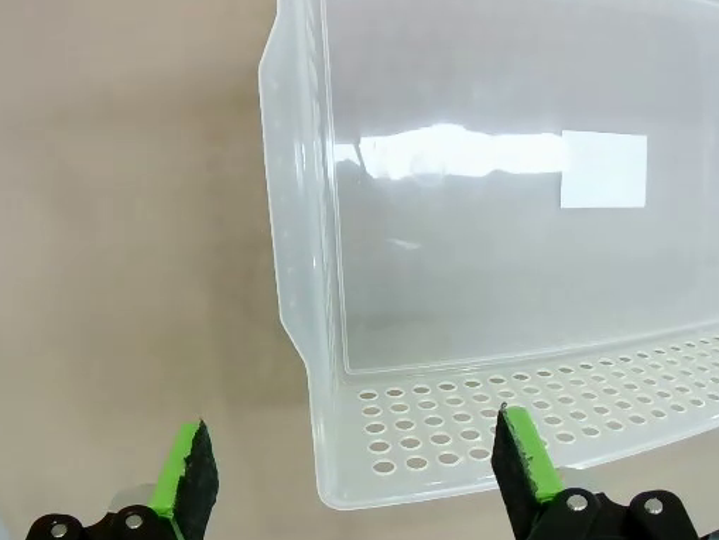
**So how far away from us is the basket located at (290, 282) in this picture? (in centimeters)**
approximately 14.6 cm

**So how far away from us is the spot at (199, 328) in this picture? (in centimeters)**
approximately 22.0 cm

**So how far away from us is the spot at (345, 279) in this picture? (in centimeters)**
approximately 23.0 cm

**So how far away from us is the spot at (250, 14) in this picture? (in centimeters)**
approximately 19.5 cm

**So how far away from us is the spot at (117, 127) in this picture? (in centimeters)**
approximately 19.3 cm

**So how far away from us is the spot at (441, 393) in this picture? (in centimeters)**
approximately 23.2 cm

